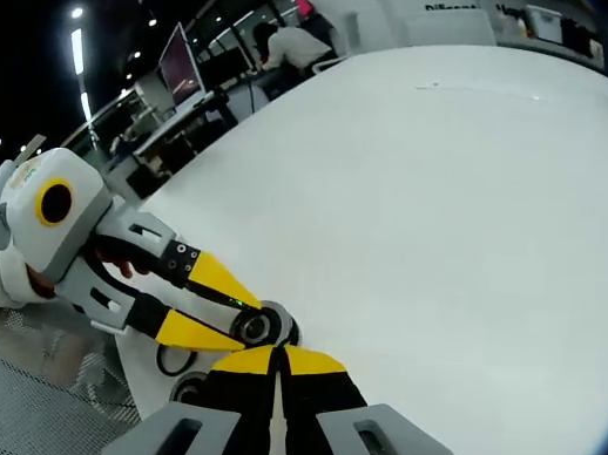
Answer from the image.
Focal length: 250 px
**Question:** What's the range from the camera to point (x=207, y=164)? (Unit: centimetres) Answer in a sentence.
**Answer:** The z-distance from the camera to point (x=207, y=164) is 46.2 cm.

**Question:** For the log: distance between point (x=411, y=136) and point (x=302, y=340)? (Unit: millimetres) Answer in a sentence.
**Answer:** The Euclidean distance from point (x=411, y=136) to point (x=302, y=340) measures 244 mm.

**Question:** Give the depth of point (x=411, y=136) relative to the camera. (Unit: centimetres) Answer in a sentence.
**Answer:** Seen from the camera, point (x=411, y=136) lies at a depth of 25.7 cm.

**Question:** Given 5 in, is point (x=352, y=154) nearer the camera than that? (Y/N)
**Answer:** N

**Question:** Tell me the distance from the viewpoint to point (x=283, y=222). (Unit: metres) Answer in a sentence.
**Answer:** Point (x=283, y=222) sits 0.231 m from the camera.

